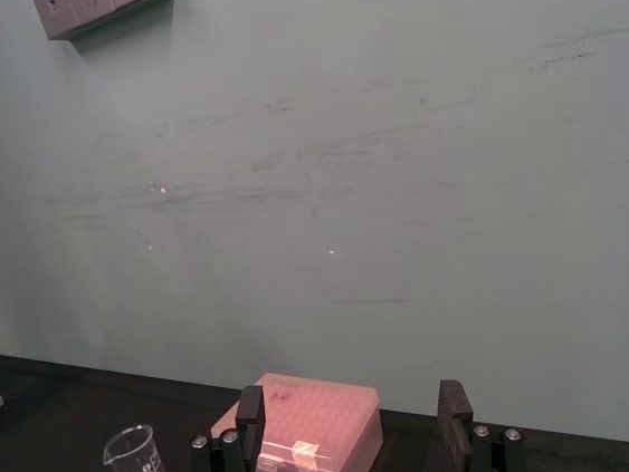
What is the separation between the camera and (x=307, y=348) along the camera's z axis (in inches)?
31.33

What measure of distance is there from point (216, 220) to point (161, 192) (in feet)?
0.410

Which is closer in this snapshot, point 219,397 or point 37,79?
point 219,397

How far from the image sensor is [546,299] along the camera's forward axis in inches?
22.82

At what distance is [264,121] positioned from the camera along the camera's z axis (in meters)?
0.674

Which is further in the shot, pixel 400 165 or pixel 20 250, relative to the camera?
pixel 20 250

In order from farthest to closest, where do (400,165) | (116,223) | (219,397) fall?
1. (116,223)
2. (400,165)
3. (219,397)

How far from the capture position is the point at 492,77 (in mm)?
522

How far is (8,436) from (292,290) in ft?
1.401

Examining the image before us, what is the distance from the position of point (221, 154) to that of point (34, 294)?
0.755 meters

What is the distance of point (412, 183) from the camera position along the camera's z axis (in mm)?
607

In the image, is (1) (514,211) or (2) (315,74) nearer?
(1) (514,211)

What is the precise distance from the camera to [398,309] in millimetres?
685

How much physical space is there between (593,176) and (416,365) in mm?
381

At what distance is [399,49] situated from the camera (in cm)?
55.6

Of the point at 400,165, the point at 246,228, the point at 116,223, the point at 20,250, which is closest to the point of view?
the point at 400,165

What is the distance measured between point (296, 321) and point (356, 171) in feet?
0.991

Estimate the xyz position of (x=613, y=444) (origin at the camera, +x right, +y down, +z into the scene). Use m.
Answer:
(0.227, 0.158, 0.321)

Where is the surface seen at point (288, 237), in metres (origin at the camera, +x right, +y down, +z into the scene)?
(-0.042, 0.002, 0.727)

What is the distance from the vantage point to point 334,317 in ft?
2.441

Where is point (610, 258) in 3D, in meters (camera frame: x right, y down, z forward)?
(0.366, 0.028, 0.529)

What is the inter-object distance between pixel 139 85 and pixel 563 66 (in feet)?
2.101

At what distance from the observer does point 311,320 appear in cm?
76.9
